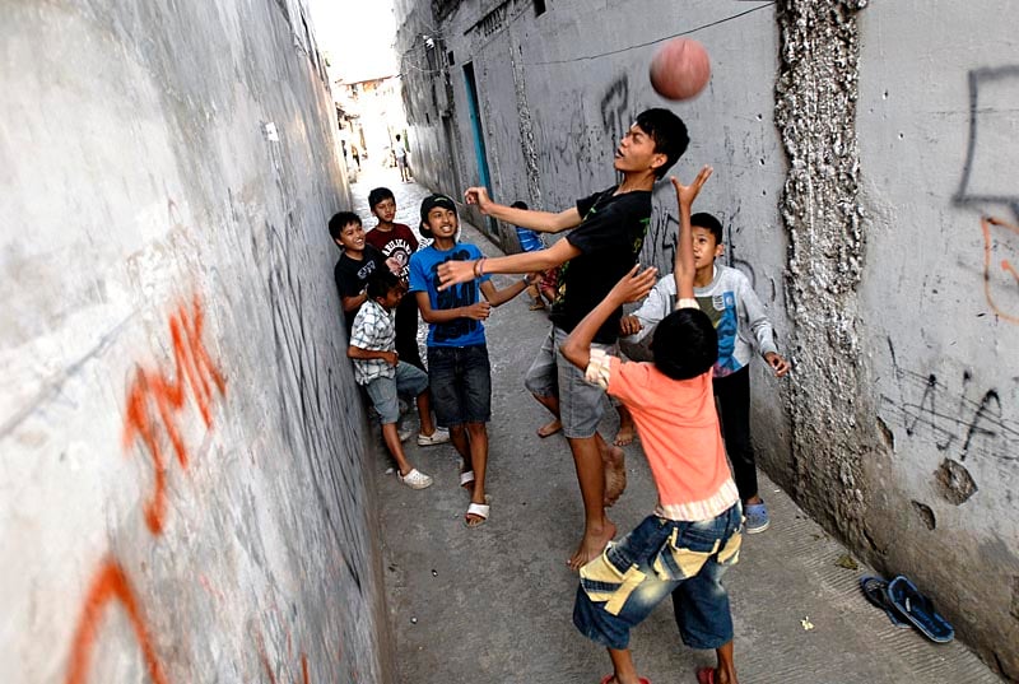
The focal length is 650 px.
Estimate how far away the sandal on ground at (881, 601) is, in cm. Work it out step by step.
Edges: (873, 576), (898, 626)
Physical size ≈ 23.3 cm
Apparent size = sqrt((898 - 873)^2 + (626 - 576)^2) = 56 px
Depth = focal length * physical size / apparent size = 650 * 23.3 / 56 = 270.4 cm
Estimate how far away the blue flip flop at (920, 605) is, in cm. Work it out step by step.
Edges: (892, 579), (948, 643)
Physical size ≈ 33.0 cm
Apparent size = sqrt((948 - 892)^2 + (643 - 579)^2) = 85 px
Depth = focal length * physical size / apparent size = 650 * 33.0 / 85 = 252.4 cm
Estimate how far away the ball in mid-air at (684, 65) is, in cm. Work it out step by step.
Edges: (680, 37), (680, 101)
Physical size ≈ 30.5 cm
Apparent size = 101 - 37 = 64 px
Depth = focal length * physical size / apparent size = 650 * 30.5 / 64 = 309.8 cm
